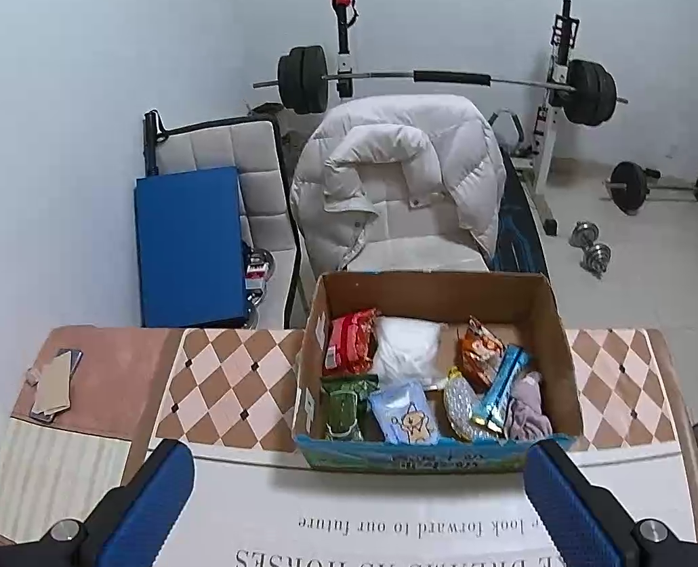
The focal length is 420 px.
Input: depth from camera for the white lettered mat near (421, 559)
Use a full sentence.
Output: The white lettered mat near (421, 559) appears at a camera distance of 413 millimeters.
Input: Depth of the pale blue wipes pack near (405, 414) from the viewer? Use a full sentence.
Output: The z-distance from the camera to the pale blue wipes pack near (405, 414) is 495 millimeters.
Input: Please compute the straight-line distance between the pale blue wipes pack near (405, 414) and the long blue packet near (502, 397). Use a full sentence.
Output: The distance of the pale blue wipes pack near (405, 414) from the long blue packet near (502, 397) is about 129 millimeters.
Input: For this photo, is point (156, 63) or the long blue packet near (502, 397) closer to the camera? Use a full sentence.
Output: Looking at point (156, 63) and the long blue packet near (502, 397), what sits nearer the lens is the long blue packet near (502, 397).
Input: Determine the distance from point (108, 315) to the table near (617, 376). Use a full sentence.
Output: The distance separating point (108, 315) and the table near (617, 376) is roughly 1098 millimeters.
